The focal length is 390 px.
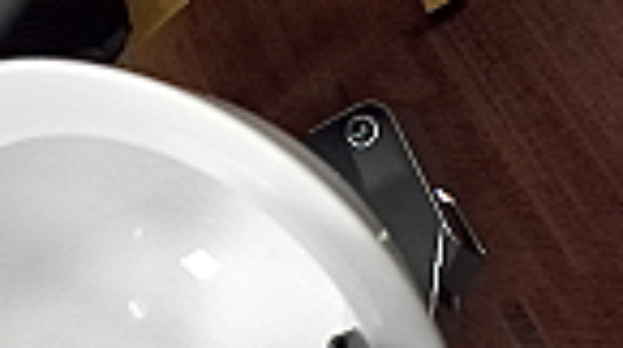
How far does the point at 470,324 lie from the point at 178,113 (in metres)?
0.864

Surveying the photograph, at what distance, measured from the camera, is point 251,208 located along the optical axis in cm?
15.8

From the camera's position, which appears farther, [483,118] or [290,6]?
[290,6]

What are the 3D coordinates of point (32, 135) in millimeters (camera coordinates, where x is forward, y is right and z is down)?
(156, -111, -15)

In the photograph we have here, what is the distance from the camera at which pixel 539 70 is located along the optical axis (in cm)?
77.3

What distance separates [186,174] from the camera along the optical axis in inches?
6.37

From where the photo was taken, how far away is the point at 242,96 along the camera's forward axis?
112.1 cm

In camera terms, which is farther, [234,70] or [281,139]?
[234,70]

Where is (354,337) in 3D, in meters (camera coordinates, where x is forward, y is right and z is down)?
(0.120, 0.013, 0.051)

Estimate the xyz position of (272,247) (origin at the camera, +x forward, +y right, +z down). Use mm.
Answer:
(158, -16, 30)

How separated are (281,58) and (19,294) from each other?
3.194 feet

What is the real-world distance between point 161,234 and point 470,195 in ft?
2.548

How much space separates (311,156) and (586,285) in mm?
822

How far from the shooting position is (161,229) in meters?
0.163

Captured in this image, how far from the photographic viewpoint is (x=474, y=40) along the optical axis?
0.829 meters

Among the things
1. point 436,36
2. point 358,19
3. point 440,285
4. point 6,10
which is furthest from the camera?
point 358,19

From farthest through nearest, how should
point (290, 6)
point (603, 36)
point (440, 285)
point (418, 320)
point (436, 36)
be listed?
point (290, 6) → point (436, 36) → point (603, 36) → point (440, 285) → point (418, 320)

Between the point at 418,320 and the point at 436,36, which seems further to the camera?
the point at 436,36

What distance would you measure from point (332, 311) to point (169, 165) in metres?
0.090

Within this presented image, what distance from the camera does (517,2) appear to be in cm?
79.4

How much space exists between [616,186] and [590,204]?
5.2 centimetres

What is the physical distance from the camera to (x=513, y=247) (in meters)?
0.788

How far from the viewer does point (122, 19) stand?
0.308 metres
